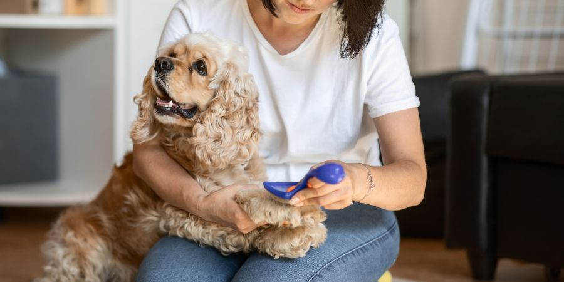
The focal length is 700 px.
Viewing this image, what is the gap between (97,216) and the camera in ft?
5.50

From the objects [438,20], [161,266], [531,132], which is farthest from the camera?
[438,20]

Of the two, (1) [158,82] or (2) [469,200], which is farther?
(2) [469,200]

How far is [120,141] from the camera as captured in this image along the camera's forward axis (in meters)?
2.68

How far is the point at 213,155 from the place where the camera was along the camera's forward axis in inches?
56.5

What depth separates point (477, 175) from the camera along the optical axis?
84.8 inches

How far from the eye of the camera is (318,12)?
144 centimetres

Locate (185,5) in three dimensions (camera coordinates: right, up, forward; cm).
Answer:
(-22, 30, 158)

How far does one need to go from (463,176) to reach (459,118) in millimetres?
179

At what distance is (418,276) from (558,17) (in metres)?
1.68

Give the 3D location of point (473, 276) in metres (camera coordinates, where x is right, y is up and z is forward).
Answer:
(0.61, -0.43, 2.24)

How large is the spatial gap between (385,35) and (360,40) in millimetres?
93

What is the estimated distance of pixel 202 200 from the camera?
55.1 inches

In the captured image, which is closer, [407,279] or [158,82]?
[158,82]

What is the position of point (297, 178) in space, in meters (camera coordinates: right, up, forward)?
(0.03, -0.08, 1.57)

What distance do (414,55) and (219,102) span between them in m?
2.82

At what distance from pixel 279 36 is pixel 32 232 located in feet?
5.61

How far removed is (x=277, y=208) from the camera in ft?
4.08

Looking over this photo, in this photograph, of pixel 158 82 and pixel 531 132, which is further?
pixel 531 132

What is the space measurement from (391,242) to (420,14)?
8.85 feet

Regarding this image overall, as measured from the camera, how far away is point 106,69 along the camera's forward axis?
8.83 feet

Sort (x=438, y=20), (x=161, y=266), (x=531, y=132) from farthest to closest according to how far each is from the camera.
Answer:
(x=438, y=20) → (x=531, y=132) → (x=161, y=266)

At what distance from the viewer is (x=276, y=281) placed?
131 cm
